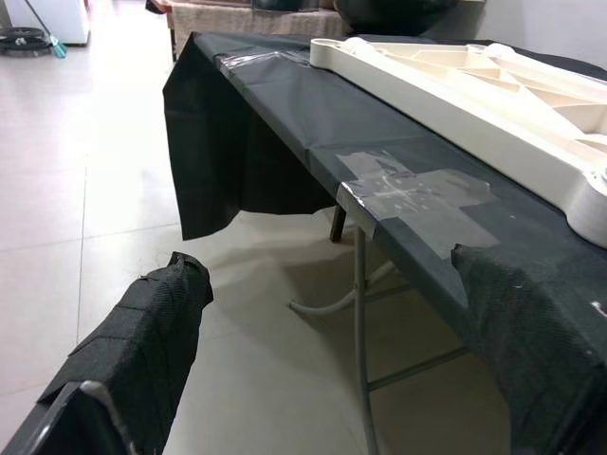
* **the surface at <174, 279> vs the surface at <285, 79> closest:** surface at <174, 279>
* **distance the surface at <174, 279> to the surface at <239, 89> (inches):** 19.7
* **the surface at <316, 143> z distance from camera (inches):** 14.8
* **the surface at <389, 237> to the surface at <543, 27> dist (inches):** 39.3
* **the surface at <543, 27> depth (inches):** 37.4
